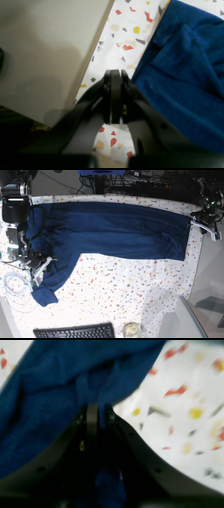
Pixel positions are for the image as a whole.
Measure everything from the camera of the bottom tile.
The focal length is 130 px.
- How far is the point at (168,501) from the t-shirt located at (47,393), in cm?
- Estimated: 12.8 cm.
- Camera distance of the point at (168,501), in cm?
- Its depth is about 4.2 cm.
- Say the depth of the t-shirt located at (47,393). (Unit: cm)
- Roughly 12.3 cm.
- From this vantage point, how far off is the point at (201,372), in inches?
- About 5.2 in.
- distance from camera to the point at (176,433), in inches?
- 5.5 in or so.
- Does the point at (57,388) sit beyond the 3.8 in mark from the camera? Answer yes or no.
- yes
